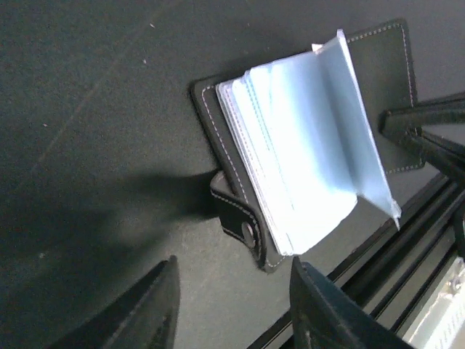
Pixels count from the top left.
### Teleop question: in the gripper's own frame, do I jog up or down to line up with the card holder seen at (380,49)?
Up

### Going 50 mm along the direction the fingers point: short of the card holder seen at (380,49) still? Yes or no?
Yes

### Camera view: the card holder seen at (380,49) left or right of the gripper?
Right

